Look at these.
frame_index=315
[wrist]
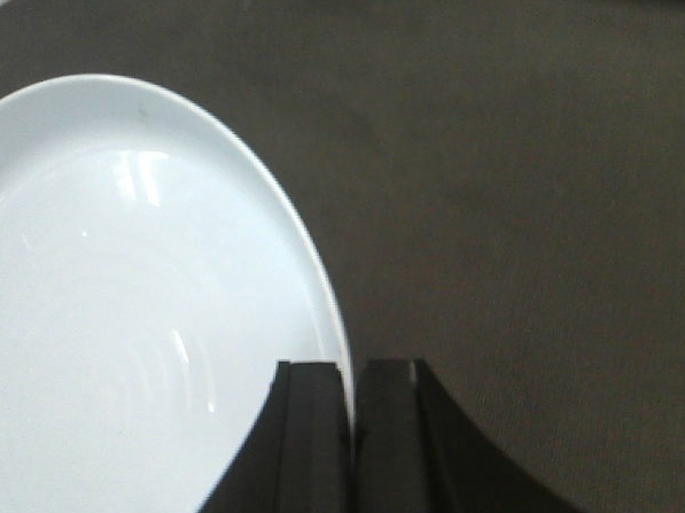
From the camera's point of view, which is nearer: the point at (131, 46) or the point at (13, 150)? The point at (13, 150)
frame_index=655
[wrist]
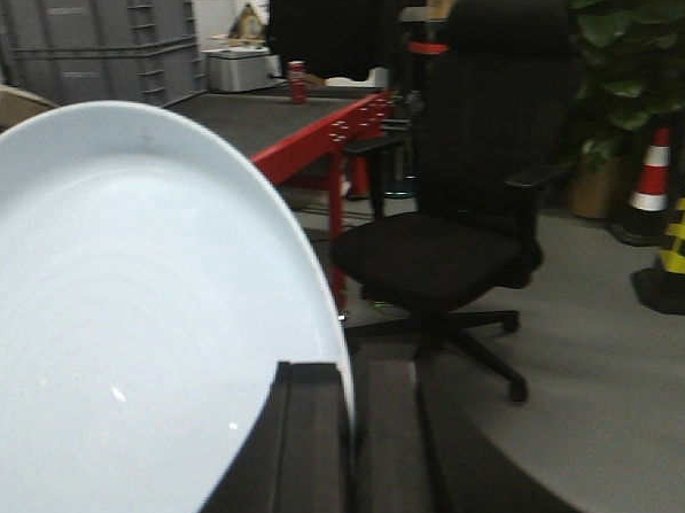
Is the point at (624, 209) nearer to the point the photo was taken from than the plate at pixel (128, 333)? No
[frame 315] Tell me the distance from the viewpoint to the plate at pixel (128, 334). Around 172 mm
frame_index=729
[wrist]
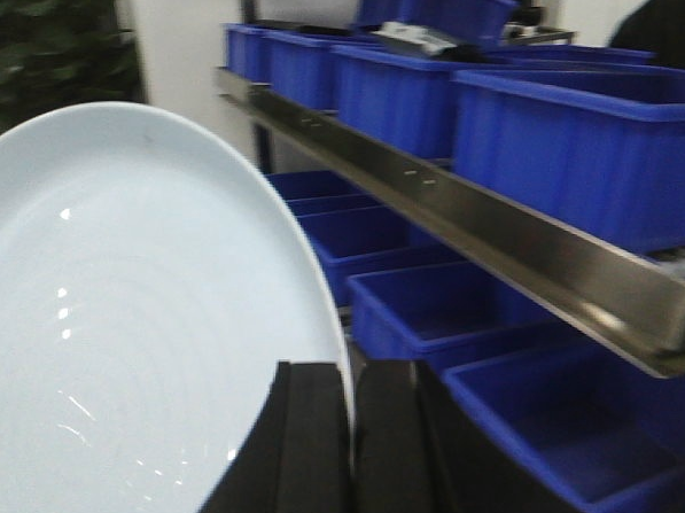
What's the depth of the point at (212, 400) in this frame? Around 186 mm
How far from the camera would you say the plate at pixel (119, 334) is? Around 195 mm
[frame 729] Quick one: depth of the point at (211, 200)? Around 189 mm
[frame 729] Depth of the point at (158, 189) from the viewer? Around 197 mm
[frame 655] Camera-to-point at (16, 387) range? Around 179 mm
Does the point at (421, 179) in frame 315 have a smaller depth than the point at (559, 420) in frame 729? Yes
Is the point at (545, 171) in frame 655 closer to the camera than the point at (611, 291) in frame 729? No
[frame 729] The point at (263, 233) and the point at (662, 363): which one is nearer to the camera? The point at (263, 233)
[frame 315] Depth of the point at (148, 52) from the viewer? Around 699 mm
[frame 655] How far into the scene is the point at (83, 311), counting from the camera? Around 181 mm
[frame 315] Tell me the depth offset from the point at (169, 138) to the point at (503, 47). Around 515 mm
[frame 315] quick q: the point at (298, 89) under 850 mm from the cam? Yes
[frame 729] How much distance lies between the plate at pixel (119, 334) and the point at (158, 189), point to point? Around 51 mm
